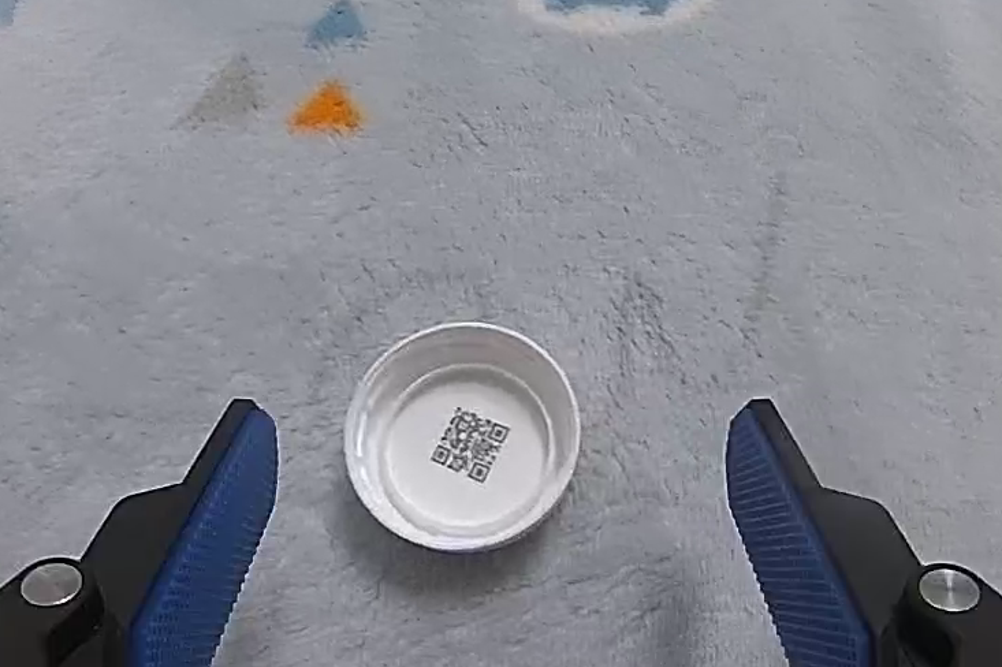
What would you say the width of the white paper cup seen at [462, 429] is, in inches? 1.6 in or so.
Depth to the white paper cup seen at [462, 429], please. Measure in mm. 150 mm from the camera.
